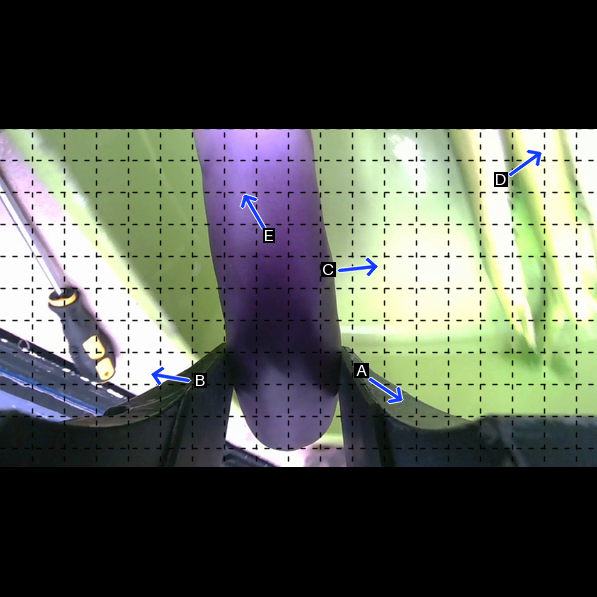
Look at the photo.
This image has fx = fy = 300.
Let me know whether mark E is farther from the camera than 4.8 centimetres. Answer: yep
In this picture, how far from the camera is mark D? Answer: approximately 11.3 centimetres
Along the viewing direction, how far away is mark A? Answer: approximately 8.1 centimetres
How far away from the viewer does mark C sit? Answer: approximately 18.2 centimetres
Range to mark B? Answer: approximately 31.1 centimetres
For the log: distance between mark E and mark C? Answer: approximately 10.8 centimetres
